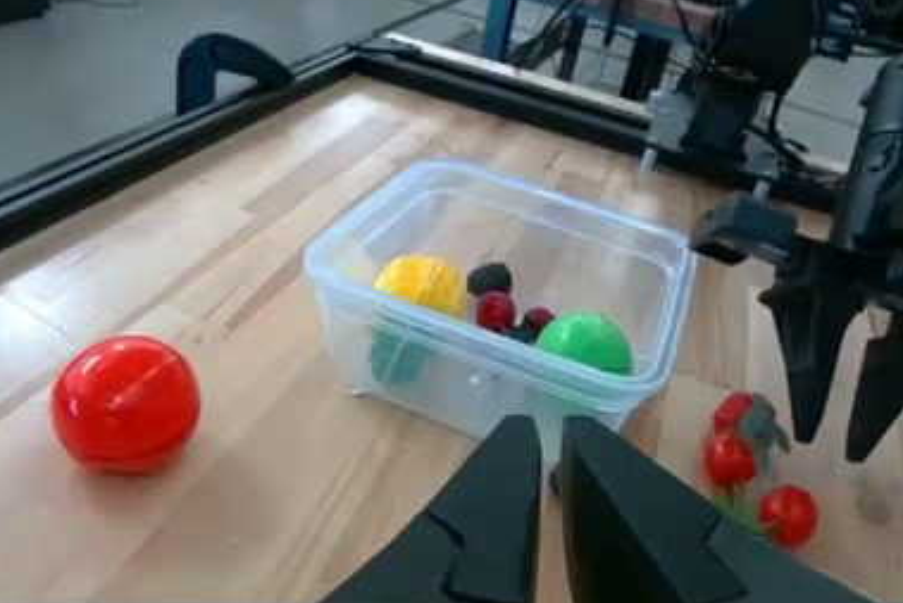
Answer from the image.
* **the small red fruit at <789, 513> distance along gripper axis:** 19.3 cm
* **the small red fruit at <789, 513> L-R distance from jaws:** right: 12.0 cm
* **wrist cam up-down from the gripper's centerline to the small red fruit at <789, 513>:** down: 13.9 cm
